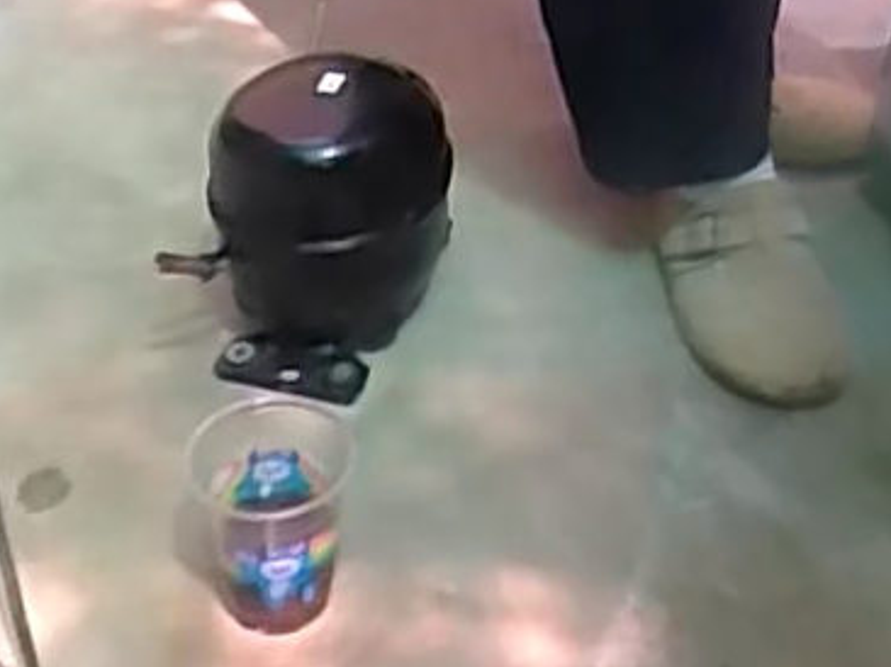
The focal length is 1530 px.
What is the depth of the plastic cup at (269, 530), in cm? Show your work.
Edge pixels: (269, 395), (269, 635)
Real size ≈ 13.4 cm
Size in the image = 635 - 395 = 240 px
Distance from the camera = focal length · real size / size in the image = 1530 · 13.4 / 240 = 85.4 cm
